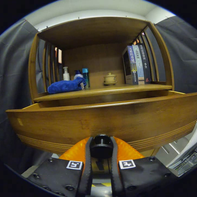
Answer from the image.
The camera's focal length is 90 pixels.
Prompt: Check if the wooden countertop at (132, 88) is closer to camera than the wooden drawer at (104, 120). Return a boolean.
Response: false

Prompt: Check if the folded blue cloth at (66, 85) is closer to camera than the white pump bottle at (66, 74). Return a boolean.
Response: true

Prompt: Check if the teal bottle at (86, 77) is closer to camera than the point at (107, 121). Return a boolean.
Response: false

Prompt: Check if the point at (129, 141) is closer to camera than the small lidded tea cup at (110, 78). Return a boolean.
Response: true

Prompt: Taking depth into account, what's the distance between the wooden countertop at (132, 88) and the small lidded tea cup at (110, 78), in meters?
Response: The distance is about 0.290 meters.

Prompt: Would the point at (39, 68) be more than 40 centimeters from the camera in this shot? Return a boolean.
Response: true

